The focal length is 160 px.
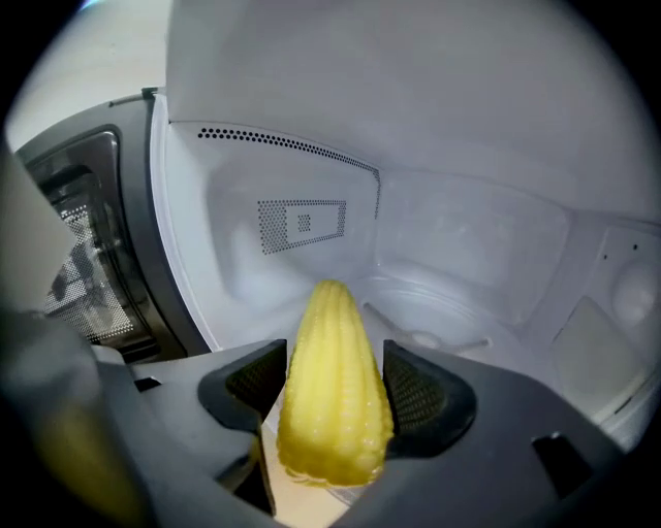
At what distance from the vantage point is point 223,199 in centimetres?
8.9

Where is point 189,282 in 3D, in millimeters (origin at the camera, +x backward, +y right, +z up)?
(-84, -97, -12)

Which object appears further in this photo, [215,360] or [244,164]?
[244,164]

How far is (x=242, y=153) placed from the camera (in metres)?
0.083

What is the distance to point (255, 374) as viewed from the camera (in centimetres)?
5.9

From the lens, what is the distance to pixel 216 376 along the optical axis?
4.3 cm

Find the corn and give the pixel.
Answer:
(334, 383)

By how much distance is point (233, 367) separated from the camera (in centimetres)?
5.1

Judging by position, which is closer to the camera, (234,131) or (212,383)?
(212,383)

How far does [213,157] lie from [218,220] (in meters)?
0.041

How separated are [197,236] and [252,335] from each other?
101 mm

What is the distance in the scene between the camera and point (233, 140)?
7.4 centimetres

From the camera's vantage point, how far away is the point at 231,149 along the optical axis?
76 mm

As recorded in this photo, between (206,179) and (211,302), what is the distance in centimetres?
8.5

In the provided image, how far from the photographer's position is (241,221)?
0.109 metres

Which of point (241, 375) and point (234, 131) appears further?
point (234, 131)

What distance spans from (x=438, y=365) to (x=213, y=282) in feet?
0.461

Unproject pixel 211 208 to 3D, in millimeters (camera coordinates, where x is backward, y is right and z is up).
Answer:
(-83, -78, 36)
